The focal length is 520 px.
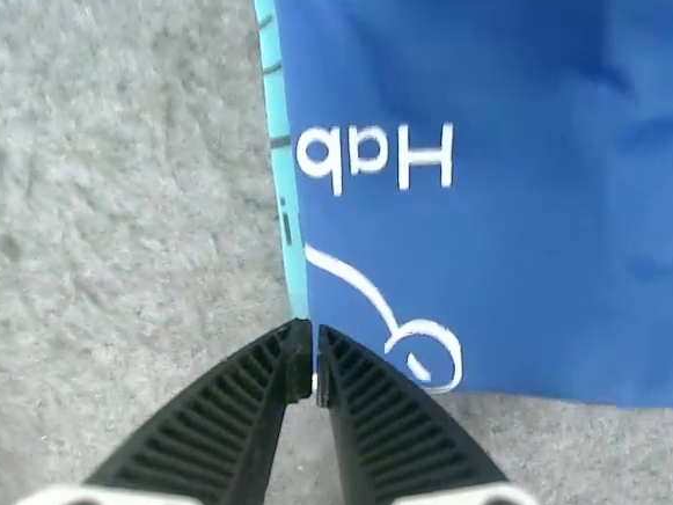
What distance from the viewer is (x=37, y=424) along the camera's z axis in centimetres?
27.1

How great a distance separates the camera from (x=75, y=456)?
27.5cm

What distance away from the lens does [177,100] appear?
22.6 cm

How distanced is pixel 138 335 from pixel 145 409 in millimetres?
40

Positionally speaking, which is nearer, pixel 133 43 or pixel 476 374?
pixel 476 374

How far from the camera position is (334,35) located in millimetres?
163

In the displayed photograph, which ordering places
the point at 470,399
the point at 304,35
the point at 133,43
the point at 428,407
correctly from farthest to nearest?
1. the point at 470,399
2. the point at 133,43
3. the point at 304,35
4. the point at 428,407

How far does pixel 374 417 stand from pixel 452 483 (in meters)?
0.020

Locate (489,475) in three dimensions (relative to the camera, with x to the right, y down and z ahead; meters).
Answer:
(0.025, 0.036, 0.084)

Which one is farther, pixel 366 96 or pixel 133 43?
pixel 133 43

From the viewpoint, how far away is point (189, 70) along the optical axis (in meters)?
0.223

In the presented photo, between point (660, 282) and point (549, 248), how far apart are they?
3.6 cm

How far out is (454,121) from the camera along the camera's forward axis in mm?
167

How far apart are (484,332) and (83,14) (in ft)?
0.671

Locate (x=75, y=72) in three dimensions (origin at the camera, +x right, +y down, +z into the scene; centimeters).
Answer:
(-11.1, -7.7, 22.5)

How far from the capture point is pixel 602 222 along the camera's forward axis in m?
0.169

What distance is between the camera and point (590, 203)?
169mm
